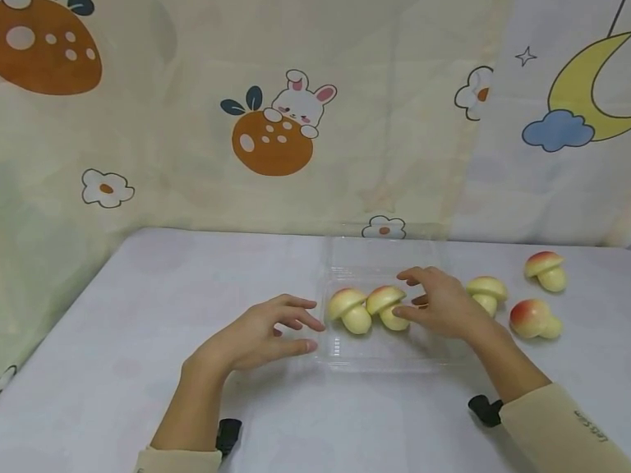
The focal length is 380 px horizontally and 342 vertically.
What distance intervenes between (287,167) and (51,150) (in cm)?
33.9

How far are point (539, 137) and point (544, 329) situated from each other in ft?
1.096

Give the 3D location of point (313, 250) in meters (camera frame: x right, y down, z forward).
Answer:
(-0.002, 0.028, 0.733)

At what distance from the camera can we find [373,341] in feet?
1.878

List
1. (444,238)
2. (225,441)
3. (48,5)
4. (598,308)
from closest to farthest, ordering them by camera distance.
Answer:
(225,441) < (48,5) < (598,308) < (444,238)

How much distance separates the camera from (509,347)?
1.344 ft

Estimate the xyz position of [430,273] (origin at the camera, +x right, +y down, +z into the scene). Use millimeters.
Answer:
(160, 58, 520)

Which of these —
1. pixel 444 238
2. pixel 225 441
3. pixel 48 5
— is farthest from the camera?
pixel 444 238

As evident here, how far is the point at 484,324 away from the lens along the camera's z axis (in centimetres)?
42.7

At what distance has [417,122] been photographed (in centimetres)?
59.6

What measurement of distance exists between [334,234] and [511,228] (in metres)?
0.354

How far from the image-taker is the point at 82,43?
0.539 meters

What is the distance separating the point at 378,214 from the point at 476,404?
40.5 centimetres

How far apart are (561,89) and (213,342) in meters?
0.609

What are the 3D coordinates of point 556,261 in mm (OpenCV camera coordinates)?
(411, 47, 614)

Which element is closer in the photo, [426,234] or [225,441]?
[225,441]

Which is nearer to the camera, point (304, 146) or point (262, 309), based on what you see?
point (262, 309)

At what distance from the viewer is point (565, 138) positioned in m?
0.572

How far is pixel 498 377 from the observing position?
0.403 metres

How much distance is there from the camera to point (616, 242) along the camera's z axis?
27.52 inches

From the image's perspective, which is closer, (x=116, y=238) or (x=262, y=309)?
(x=262, y=309)

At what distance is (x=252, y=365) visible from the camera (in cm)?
45.1

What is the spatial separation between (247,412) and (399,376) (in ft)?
0.667
